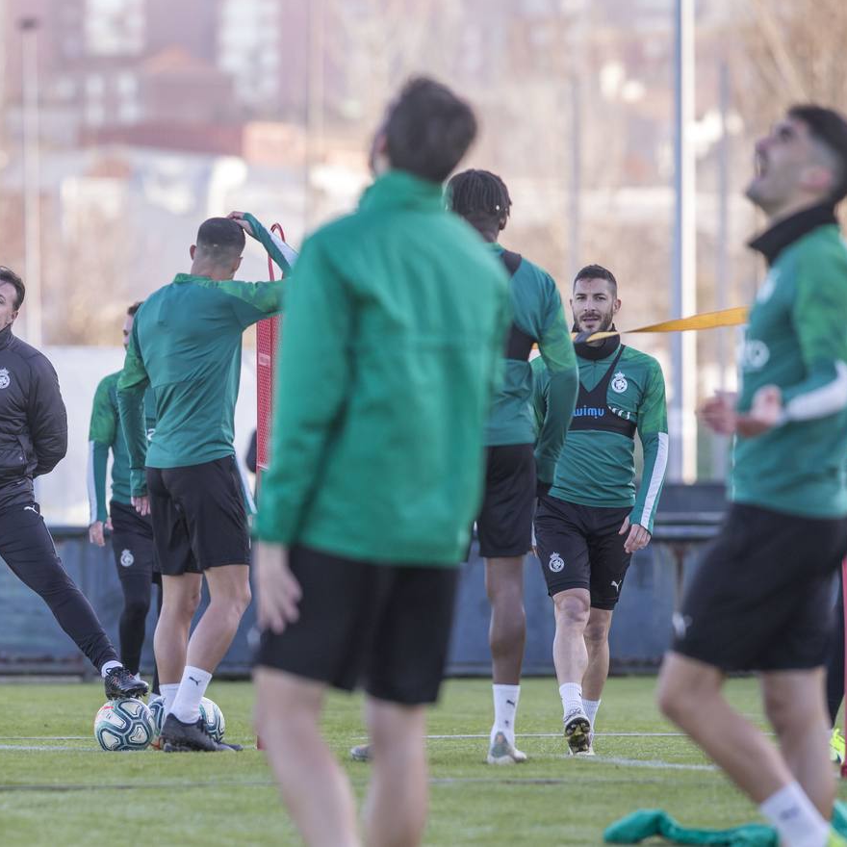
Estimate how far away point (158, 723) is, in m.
19.781
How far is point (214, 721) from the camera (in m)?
19.078
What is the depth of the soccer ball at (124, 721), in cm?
1903.1
